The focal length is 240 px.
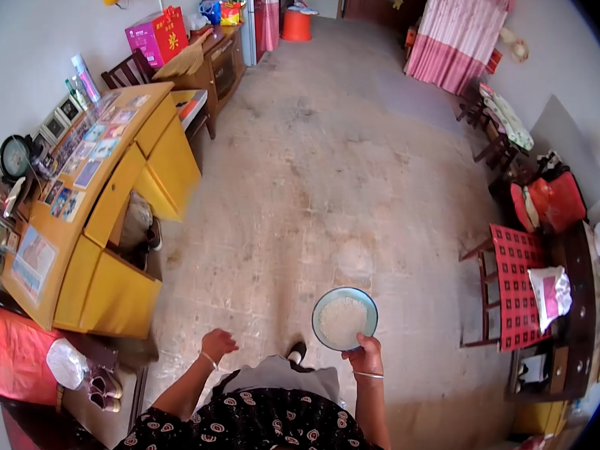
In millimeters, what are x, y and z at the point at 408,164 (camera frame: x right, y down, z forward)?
(993, -540, 1971)

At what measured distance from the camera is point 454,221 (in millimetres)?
1737

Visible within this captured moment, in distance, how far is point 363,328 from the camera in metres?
0.447

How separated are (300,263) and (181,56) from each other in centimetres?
162.1

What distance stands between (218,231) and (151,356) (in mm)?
919

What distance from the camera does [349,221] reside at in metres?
1.645

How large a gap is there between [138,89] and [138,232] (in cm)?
83.2

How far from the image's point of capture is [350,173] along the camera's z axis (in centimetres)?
182.8

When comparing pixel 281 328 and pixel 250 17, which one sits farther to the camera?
pixel 250 17

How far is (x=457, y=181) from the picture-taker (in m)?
1.976

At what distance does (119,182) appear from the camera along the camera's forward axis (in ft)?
2.373

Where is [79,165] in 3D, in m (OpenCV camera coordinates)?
(-0.902, -0.250, 0.652)

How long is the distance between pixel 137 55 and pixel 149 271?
59.37 inches

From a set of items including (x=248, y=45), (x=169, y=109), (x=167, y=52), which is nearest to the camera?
(x=169, y=109)

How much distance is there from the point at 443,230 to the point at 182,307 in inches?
77.16

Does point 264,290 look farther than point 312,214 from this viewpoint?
No

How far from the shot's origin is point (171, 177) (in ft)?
3.806

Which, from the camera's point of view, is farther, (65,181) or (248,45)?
(248,45)

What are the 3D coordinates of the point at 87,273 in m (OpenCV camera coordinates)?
(-0.793, 0.188, 0.622)

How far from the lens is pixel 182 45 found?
1.301 metres

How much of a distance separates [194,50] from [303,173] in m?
1.238

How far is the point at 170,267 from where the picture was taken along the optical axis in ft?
4.436

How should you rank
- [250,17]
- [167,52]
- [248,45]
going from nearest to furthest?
1. [167,52]
2. [250,17]
3. [248,45]
